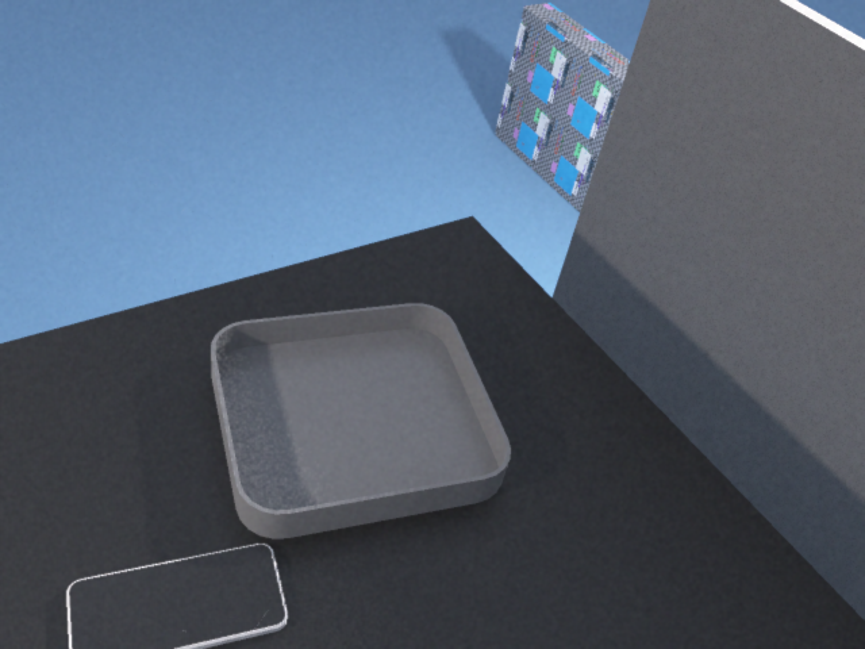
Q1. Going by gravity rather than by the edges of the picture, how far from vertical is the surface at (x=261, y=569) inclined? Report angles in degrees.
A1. 90

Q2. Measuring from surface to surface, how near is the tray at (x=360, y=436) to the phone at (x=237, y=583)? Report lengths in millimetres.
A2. 10

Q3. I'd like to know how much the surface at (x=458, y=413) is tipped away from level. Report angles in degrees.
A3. 0

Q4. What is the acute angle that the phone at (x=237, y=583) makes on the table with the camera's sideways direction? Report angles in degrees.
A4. 19

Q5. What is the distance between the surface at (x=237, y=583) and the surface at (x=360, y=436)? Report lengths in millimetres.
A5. 187

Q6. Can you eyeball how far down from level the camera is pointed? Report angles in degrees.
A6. 43

